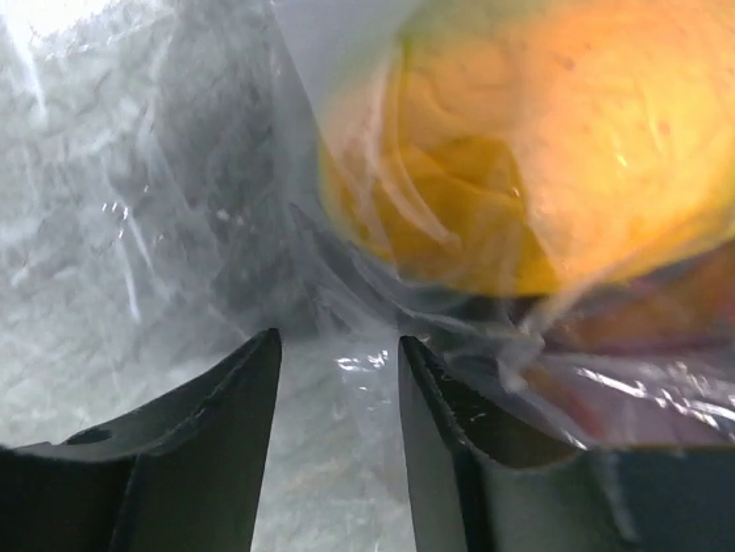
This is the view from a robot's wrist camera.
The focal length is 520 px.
The z-distance from the camera to the surface at (208, 463) is 0.08 m.
The camera is separated from the surface at (66, 99) by 0.11 m.
The range from the camera to the surface at (518, 175) is 0.10 m.
From the viewpoint of this photo, the surface at (260, 434) is 0.11 m away.
The surface at (19, 522) is at a depth of 0.04 m.
Straight-line distance, the surface at (730, 323) to the surface at (66, 99): 0.20 m.
From the viewpoint of this photo, the surface at (730, 323) is 0.17 m away.
